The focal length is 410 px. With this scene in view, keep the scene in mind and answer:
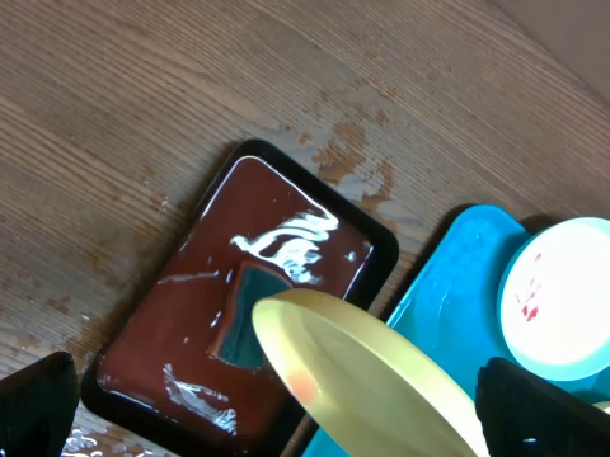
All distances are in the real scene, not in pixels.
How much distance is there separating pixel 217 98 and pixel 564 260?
43.2cm

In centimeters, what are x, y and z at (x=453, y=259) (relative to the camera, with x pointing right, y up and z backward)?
(16.1, -3.4, -46.1)

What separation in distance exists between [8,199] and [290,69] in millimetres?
281

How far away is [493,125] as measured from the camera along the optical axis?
1.564 ft

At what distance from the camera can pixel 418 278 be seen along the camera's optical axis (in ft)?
1.451

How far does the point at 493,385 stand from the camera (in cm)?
9.2

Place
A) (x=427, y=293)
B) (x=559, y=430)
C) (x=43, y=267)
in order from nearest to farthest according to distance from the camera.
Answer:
(x=559, y=430), (x=43, y=267), (x=427, y=293)

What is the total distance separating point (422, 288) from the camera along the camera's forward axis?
45.2 centimetres

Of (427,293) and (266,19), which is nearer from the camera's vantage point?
(266,19)

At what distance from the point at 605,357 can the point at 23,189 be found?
2.140ft

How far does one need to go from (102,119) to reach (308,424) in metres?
0.353

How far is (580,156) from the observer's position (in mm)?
514

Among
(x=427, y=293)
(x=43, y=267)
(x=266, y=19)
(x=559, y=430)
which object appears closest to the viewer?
(x=559, y=430)

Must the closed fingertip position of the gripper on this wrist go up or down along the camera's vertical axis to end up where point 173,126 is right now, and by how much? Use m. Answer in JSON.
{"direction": "up", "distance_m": 0.128}

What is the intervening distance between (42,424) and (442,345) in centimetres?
44.2

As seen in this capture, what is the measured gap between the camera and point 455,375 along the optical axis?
0.467m

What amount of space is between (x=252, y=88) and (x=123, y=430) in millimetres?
342

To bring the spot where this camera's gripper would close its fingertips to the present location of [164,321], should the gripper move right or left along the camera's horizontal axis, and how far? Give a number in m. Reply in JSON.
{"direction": "left", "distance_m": 0.122}

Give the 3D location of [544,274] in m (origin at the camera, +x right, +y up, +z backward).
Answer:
(0.275, -0.053, -0.490)

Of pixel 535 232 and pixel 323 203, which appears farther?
pixel 535 232

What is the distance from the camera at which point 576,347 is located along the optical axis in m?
0.509

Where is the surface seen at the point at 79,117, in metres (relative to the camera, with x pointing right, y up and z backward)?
(-0.198, 0.098, -0.349)

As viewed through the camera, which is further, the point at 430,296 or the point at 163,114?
the point at 430,296

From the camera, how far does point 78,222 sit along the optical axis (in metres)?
0.350

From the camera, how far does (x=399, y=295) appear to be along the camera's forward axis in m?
0.447

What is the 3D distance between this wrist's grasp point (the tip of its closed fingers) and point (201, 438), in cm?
34.5

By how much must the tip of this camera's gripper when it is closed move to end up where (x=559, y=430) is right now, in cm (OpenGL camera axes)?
(5.0, 0.0, 2.3)
